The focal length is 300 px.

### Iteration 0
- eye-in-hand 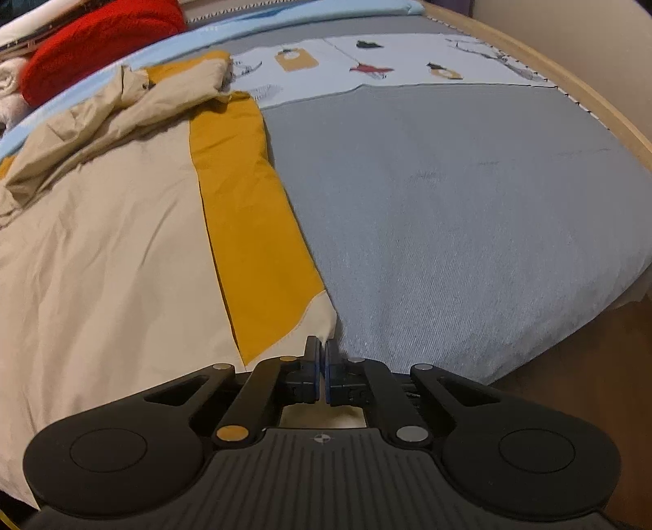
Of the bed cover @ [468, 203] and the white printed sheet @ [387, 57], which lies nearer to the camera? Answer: bed cover
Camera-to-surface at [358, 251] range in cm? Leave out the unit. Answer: 21.2

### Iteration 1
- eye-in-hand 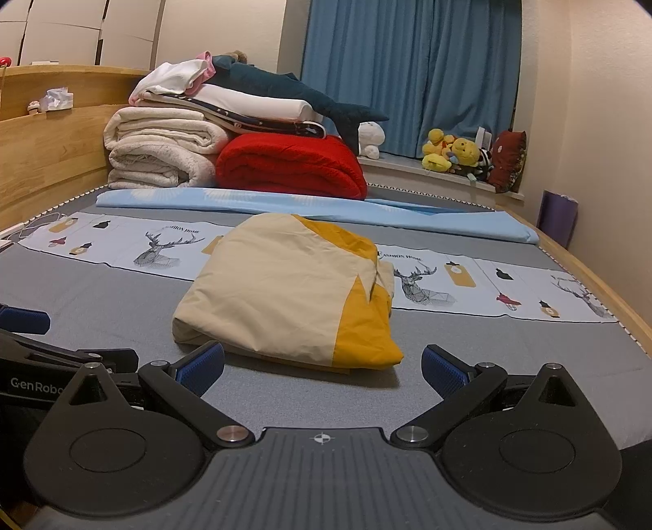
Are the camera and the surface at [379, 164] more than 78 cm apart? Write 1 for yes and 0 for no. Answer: 1
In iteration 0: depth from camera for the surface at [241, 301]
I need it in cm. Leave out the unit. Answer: 18.0
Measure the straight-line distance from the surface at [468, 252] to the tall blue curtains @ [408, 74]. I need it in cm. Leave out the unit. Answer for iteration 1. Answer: 166.6
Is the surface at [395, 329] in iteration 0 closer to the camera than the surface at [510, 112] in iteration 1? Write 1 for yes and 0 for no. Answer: 1
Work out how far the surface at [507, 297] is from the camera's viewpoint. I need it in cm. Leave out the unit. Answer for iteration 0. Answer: 18.6
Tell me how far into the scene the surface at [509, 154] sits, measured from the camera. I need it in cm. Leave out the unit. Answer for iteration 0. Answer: 27.5
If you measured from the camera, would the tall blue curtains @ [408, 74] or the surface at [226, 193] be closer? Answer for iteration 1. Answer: surface at [226, 193]
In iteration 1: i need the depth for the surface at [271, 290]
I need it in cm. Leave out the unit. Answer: 43.0
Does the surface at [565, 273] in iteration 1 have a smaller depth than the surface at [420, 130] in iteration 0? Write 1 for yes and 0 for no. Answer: 0
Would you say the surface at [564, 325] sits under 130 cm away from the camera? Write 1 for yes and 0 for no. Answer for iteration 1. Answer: 1
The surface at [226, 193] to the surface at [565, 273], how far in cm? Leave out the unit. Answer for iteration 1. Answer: 125.2
